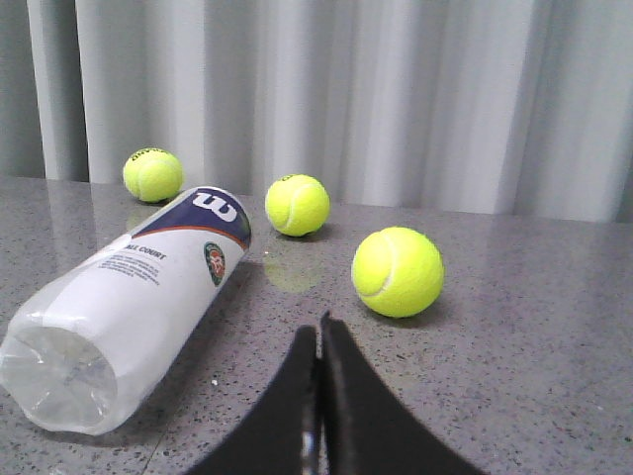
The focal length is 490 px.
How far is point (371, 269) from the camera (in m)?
0.34
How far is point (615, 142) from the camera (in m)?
0.62
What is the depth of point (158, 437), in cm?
23.9
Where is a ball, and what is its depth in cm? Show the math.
Position in the image: (397, 264)
Edges: (351, 272), (443, 272)
Span in the image = 443 − 351 = 92 px
True span ≈ 6.6 cm
Depth = focal length × true span ÷ span in the image = 490 × 6.6 ÷ 92 = 35.2 cm
